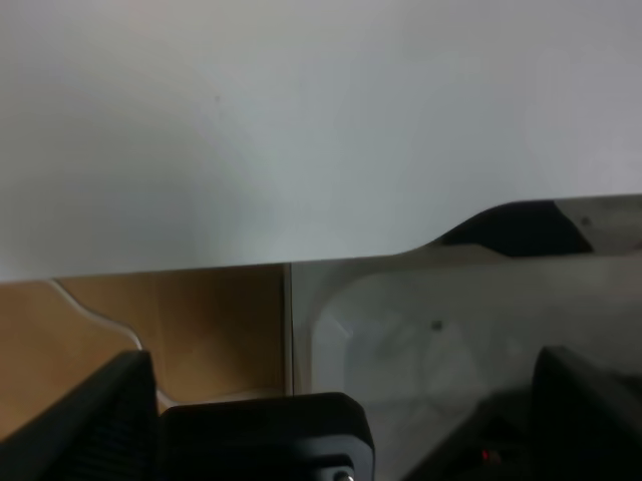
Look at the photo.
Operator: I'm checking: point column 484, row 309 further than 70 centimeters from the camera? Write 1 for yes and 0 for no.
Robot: 0
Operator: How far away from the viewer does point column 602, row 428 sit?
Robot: 9 centimeters.
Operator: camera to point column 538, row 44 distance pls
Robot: 28 centimeters.
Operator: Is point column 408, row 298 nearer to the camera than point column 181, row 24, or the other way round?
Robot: Point column 181, row 24.
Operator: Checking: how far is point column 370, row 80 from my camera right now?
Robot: 27 centimeters.
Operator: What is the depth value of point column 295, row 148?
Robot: 28 centimeters.
